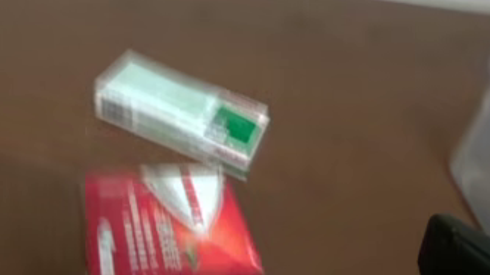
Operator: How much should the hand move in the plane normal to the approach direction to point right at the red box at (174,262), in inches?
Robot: 0.1 inches left and 4.4 inches down.
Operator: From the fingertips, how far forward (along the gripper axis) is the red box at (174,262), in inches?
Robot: 3.8 inches.
